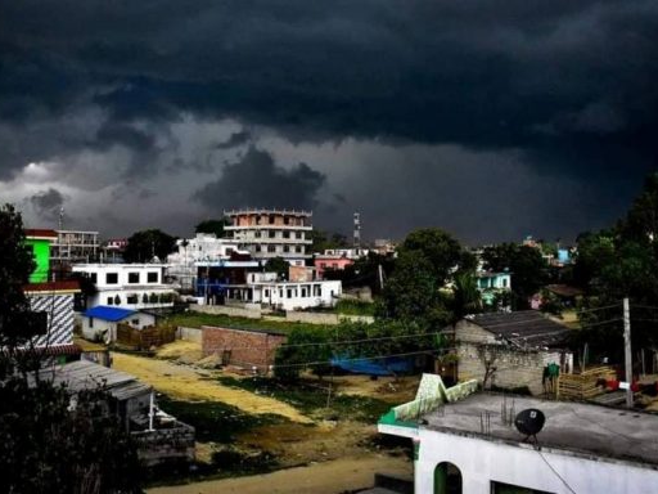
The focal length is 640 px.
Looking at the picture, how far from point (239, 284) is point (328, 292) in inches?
408

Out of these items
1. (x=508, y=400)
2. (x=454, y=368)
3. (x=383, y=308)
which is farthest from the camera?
(x=383, y=308)

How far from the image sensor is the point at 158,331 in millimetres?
51611

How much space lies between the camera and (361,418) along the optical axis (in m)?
30.3

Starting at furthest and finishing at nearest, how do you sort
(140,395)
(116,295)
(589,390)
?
(116,295) → (589,390) → (140,395)

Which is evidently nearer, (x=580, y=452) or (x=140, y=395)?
(x=580, y=452)

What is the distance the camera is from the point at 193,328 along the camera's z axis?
51902mm

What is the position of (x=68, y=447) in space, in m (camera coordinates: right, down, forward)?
(-4.25, 3.26, 10.30)

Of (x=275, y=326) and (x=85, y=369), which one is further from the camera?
(x=275, y=326)

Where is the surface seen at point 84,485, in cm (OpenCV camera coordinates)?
(-383, 373, 989)

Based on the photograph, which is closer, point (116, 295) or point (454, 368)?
point (454, 368)

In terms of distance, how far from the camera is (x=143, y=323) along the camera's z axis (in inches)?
2225

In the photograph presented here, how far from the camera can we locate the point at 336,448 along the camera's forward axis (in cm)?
2570

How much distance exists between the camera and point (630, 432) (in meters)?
14.9

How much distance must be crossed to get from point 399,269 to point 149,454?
1123 inches

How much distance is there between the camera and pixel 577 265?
7999 cm

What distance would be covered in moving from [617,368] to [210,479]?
902 inches

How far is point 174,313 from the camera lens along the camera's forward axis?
213 ft

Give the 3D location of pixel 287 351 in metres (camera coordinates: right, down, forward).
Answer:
(-2.50, 6.26, 38.30)

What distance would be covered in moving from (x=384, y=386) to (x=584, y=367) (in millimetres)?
10711

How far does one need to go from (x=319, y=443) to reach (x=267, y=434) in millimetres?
2456

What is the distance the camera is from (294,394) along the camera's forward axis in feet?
117

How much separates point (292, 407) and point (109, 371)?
10.3 m
